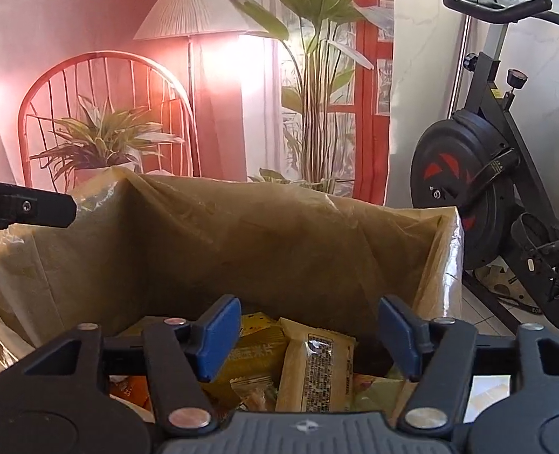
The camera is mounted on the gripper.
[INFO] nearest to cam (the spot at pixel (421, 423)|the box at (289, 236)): spot at pixel (421, 423)
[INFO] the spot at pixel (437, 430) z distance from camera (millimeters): 53
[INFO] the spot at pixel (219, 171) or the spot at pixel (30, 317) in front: spot at pixel (30, 317)
